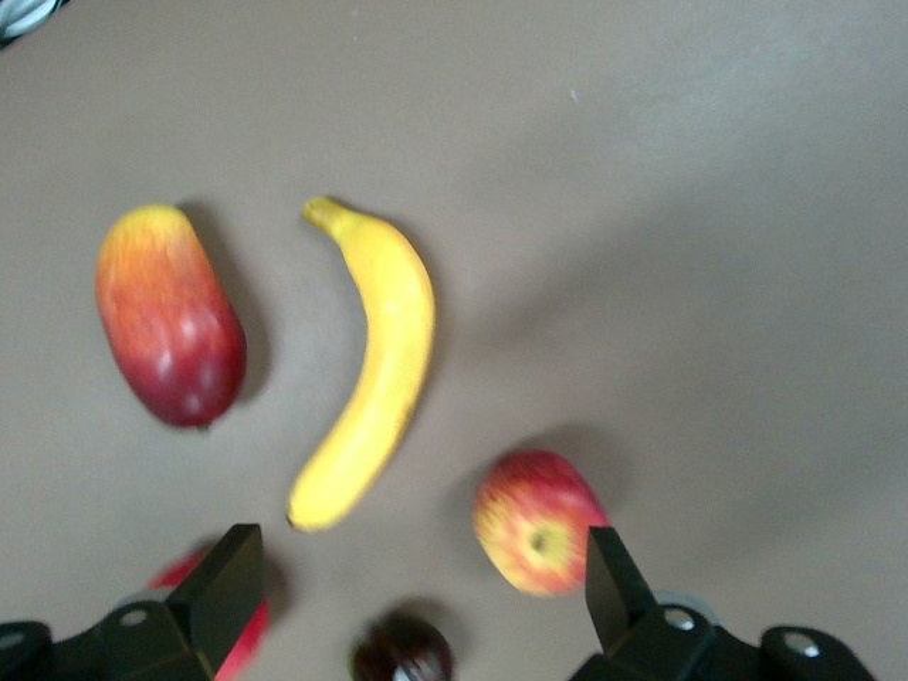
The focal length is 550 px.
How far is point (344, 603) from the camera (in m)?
0.357
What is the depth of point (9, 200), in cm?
32.1
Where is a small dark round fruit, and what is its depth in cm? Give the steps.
Location: (405, 649)
Edges: (358, 646), (449, 646)
Apparent span = 449 - 358 = 91 px
Actual span ≈ 5.4 cm
Depth = focal length * actual span / apparent span = 550 * 5.4 / 91 = 32.6 cm
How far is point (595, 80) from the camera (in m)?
0.303
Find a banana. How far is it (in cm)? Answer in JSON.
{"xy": [389, 273], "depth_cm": 29.0}
